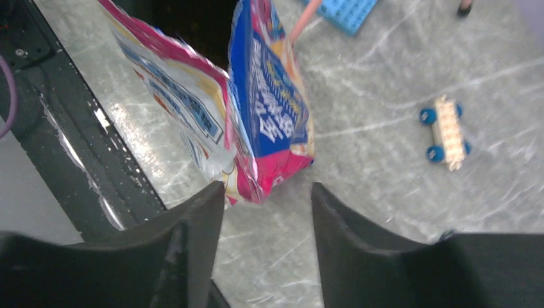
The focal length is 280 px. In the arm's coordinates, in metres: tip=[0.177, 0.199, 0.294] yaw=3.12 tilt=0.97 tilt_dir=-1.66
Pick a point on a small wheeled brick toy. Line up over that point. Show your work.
Small wheeled brick toy: pixel (444, 134)
Where the gripper would land: (258, 182)
Error right in the picture: about 0.298 m
Error up in the picture: about 0.076 m
Picture right, in the arm's axes = (cos(yaw), sin(yaw)) = (cos(3.12), sin(3.12)) = (-1.000, 0.022)
Picture up, in the arm's axes = (-sin(yaw), cos(yaw)) = (-0.022, -1.000)
Move = error right * picture right + error up * picture up = 0.298 * (-1.000, 0.022) + 0.076 * (-0.022, -1.000) = (-0.300, -0.069) m
Goal = tip + move = (0.177, 0.199) + (-0.300, -0.069) = (-0.123, 0.130) m
Length of the move = sqrt((-0.300)^2 + (-0.069)^2) = 0.308 m
Lined up before the move (within 0.02 m)? 0.308 >= 0.02, so no
